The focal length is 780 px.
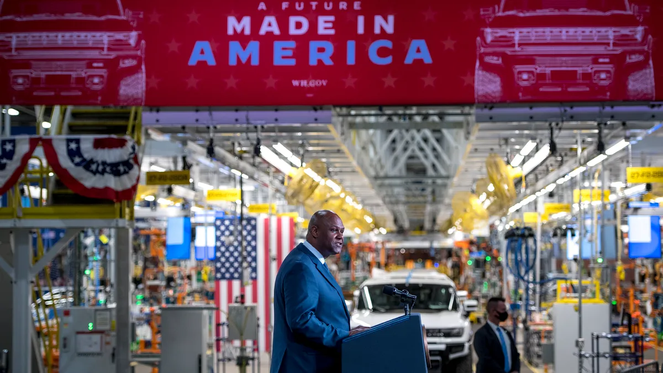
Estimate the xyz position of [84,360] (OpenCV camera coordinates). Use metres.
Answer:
(-3.36, 2.36, 10.59)

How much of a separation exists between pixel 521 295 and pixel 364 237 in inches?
590

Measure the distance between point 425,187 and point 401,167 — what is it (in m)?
2.44

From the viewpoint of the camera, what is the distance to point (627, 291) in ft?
86.1

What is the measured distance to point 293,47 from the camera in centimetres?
802

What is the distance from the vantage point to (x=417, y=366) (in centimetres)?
384

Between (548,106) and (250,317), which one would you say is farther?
(250,317)

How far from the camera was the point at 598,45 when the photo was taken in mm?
7828

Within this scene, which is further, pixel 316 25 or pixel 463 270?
pixel 463 270

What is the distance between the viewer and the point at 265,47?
8055 mm

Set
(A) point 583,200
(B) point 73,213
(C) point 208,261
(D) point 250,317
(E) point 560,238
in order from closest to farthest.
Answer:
1. (B) point 73,213
2. (D) point 250,317
3. (A) point 583,200
4. (E) point 560,238
5. (C) point 208,261

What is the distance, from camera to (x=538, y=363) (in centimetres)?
1609

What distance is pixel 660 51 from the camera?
25.9 ft

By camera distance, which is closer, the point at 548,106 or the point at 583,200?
the point at 548,106

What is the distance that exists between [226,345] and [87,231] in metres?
11.3

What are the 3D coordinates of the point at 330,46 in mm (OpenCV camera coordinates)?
(-14, -1443, 7992)

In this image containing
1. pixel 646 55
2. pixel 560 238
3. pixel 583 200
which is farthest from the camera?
pixel 560 238

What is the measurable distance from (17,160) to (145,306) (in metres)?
10.5

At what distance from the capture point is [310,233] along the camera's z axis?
4223mm

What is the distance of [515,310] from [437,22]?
10760 millimetres

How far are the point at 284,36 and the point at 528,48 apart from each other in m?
2.49

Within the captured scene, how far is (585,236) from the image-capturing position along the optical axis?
17453 millimetres

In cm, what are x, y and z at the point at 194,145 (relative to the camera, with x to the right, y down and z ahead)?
(-211, -63, 1201)
